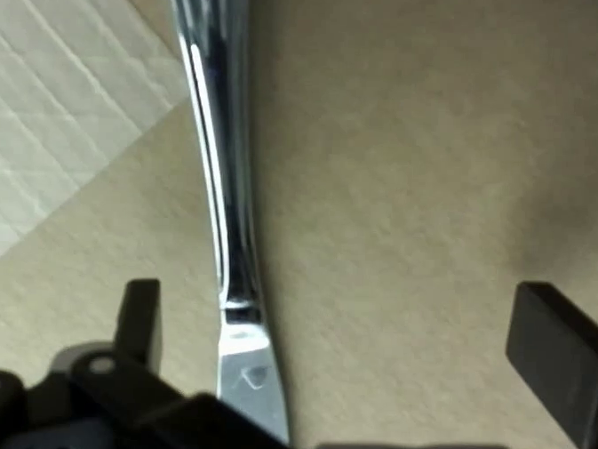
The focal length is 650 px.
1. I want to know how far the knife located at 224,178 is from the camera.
16 cm
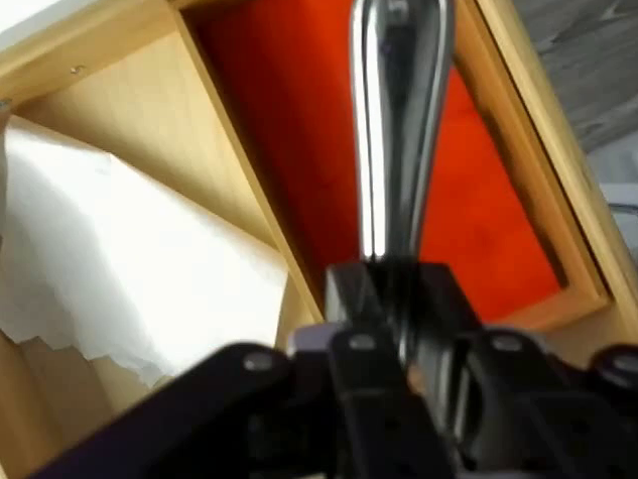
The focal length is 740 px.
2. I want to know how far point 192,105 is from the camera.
48 cm
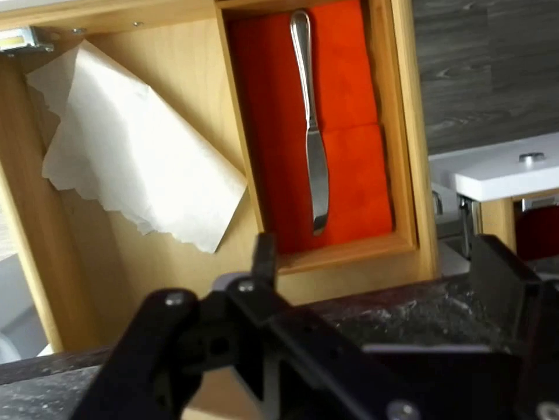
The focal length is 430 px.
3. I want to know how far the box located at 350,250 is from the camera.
44 cm
